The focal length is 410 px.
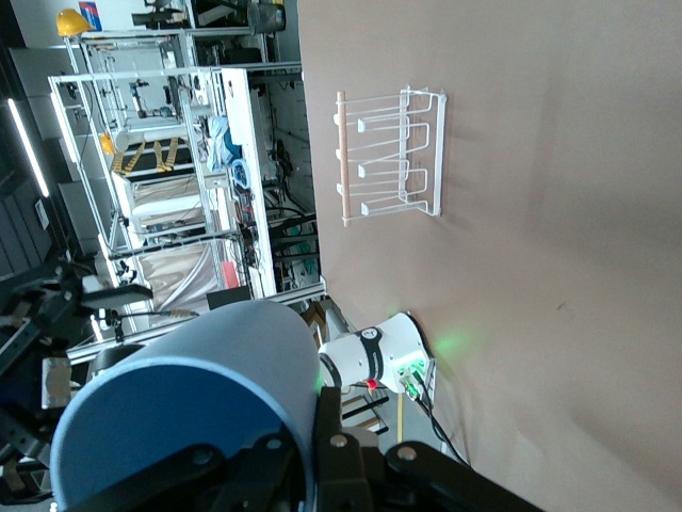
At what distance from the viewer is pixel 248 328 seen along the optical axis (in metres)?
0.148

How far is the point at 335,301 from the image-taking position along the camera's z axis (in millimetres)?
1662

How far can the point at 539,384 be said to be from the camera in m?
0.684

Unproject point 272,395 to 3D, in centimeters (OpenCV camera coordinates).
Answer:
(-2.0, 3.9, 11.7)

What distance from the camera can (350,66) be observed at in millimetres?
1066

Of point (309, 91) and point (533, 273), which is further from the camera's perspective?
point (309, 91)

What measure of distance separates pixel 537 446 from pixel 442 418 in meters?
0.329

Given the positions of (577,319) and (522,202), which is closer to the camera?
(577,319)

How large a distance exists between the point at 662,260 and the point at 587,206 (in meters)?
0.108

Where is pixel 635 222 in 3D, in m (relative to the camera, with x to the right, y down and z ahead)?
(0.341, -0.041, 0.477)

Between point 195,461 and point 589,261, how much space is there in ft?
1.881

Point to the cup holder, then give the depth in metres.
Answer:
(389, 155), 0.975 metres

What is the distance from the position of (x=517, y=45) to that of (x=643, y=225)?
0.299m

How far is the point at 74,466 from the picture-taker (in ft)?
0.417

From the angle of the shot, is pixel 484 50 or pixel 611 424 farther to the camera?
pixel 484 50

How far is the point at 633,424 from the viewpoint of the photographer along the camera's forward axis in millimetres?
538

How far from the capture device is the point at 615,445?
0.572 metres

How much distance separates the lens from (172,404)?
0.555ft
